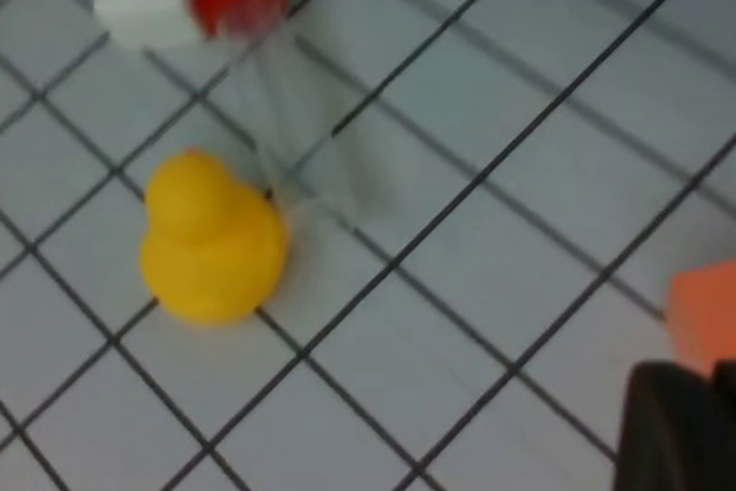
the yellow duck - width (centimeters) ... 4.8
the yellow duck distance to camera (centimeters) ... 33.4
